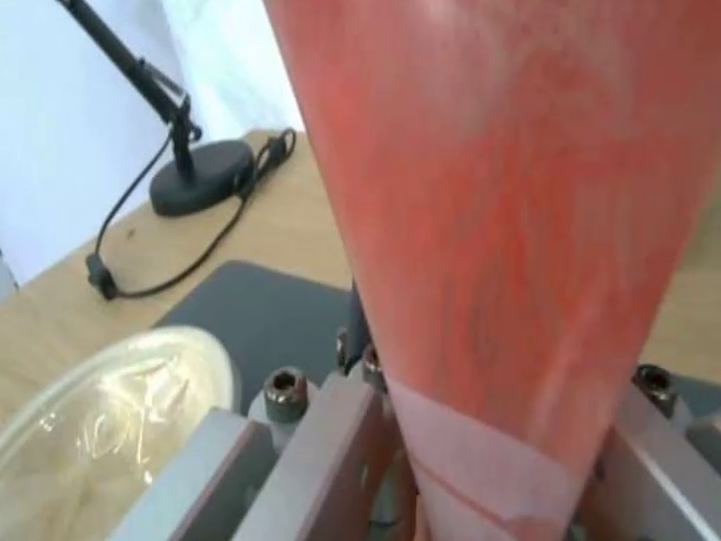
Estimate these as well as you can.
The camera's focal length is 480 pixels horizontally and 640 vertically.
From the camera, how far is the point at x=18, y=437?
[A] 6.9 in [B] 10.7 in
[B] 10.7 in
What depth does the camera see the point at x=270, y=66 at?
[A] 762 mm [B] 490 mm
[A] 762 mm
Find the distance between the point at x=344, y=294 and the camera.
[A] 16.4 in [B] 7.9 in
[A] 16.4 in
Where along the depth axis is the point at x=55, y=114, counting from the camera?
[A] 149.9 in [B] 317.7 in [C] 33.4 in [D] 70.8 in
[C] 33.4 in
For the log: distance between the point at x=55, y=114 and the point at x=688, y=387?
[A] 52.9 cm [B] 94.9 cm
[B] 94.9 cm
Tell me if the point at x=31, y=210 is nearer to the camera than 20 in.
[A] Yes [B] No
[B] No
